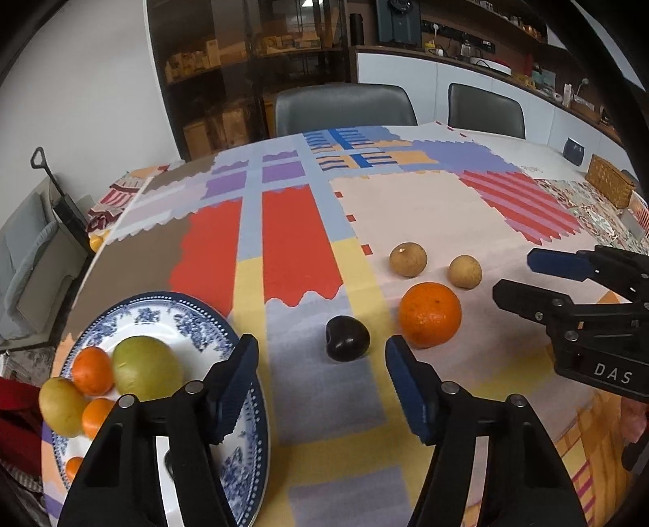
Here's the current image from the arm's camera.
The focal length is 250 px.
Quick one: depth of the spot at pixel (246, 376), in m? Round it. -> 0.09 meters.
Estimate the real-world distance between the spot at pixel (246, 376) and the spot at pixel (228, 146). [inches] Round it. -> 49 inches.
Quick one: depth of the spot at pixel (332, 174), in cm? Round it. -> 32 centimeters.
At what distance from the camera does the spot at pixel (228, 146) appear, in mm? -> 1049 millimeters.
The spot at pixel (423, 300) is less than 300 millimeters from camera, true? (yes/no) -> Yes.
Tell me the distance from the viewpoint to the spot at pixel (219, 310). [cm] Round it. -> 18 centimeters.
